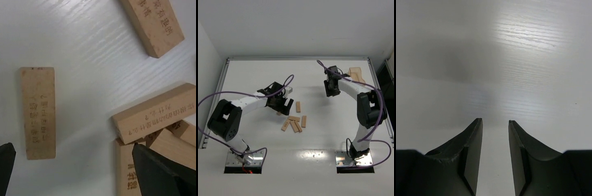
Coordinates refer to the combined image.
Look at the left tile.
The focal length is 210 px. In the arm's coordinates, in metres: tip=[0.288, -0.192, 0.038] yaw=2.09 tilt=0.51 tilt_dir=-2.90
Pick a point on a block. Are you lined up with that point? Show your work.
Block: pixel (156, 112)
Where the gripper would land: (67, 128)
Gap right in the image ≈ 0.074 m
Gap up in the image ≈ 0.015 m
Image right, in the arm's axes = (cos(yaw), sin(yaw)) = (cos(2.09), sin(2.09)) = (-0.496, 0.868)
Image up, in the arm's axes = (-sin(yaw), cos(yaw)) = (-0.868, -0.496)
Move = gap right × image right + gap up × image up = 0.074 × (-0.496, 0.868) + 0.015 × (-0.868, -0.496) = (-0.050, 0.057) m
Goal = tip + move = (0.288, -0.192) + (-0.050, 0.057) = (0.238, -0.135) m
Length of the move = √((-0.050)² + 0.057²) = 0.076 m
Lined up (within 0.02 m)? 0.076 ≥ 0.02, so no
